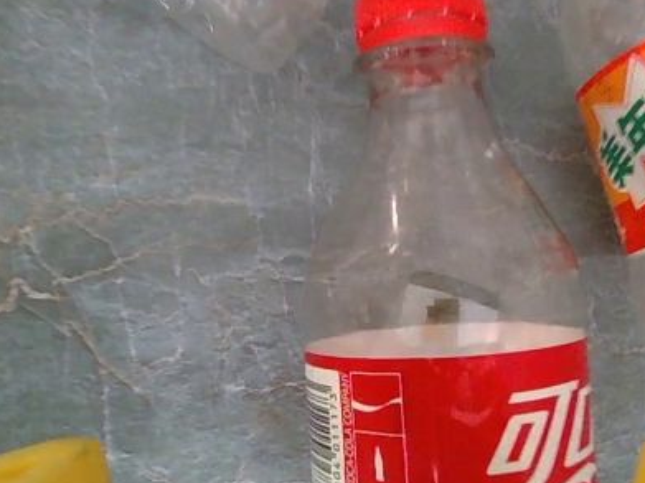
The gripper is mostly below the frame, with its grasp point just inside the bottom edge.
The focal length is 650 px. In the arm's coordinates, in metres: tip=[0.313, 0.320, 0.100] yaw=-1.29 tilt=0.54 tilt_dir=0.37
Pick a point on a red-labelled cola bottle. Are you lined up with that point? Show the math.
Red-labelled cola bottle: pixel (449, 462)
Where the gripper would land: (378, 427)
Gap right in the image ≈ 0.012 m
Gap up in the image ≈ -0.005 m
Image right, in the arm's axes = (cos(yaw), sin(yaw)) = (cos(-1.29), sin(-1.29)) = (0.277, -0.961)
Image up, in the arm's axes = (-sin(yaw), cos(yaw)) = (0.961, 0.277)
Move = gap right * image right + gap up * image up = 0.012 * (0.277, -0.961) + (-0.005) * (0.961, 0.277) = (-0.001, -0.013) m
New position = tip + move = (0.313, 0.320) + (-0.001, -0.013) = (0.312, 0.307) m
Length of the move = sqrt((-0.001)^2 + (-0.013)^2) = 0.013 m
Lined up (within 0.02 m)? 0.013 < 0.02, so yes
